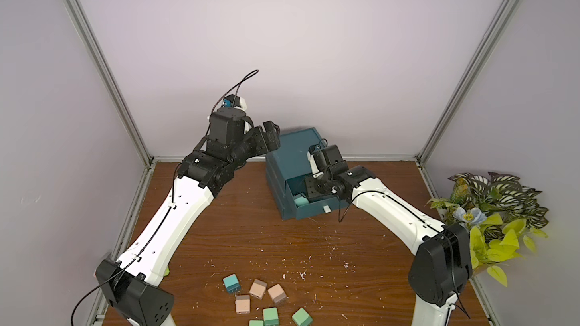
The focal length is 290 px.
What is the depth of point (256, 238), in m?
0.997
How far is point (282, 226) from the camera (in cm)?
103.0
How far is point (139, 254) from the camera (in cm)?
44.8
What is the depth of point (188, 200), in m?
0.489
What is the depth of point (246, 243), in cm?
99.1
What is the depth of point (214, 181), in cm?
51.7
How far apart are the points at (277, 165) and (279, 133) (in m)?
0.212
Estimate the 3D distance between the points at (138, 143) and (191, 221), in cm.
80.9
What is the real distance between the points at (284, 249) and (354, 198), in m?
0.412
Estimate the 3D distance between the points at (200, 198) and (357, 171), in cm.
35.8
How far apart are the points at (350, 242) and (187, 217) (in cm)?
65.8
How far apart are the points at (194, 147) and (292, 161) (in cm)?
41.6
